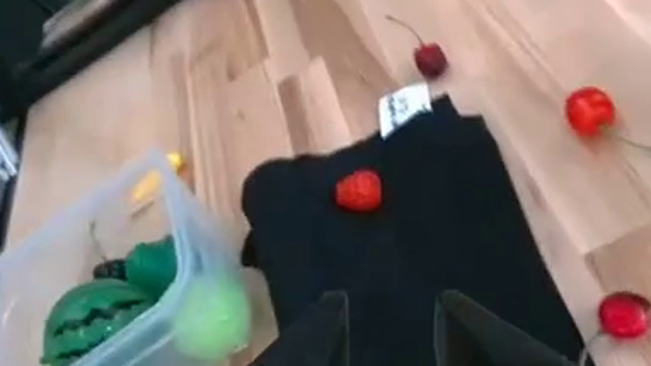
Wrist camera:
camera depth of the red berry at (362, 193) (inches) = 12.8
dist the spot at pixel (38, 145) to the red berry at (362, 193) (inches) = 17.9
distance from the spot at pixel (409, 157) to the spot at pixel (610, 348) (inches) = 6.1
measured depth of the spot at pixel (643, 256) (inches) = 9.7
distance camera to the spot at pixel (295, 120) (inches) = 16.7
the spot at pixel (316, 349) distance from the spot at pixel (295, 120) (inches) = 14.0
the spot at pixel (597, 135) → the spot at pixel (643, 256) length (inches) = 2.9
